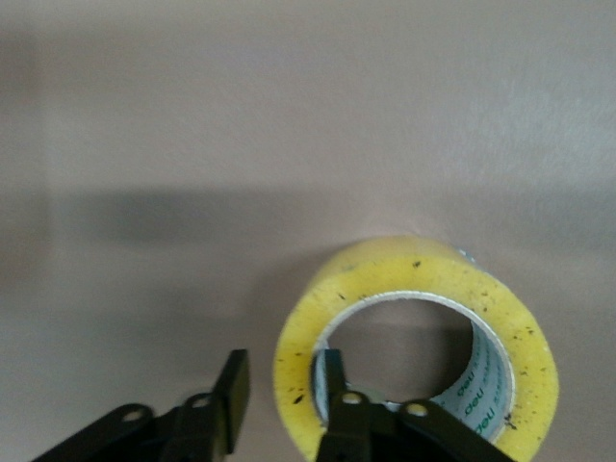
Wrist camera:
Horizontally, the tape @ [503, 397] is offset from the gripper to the right.
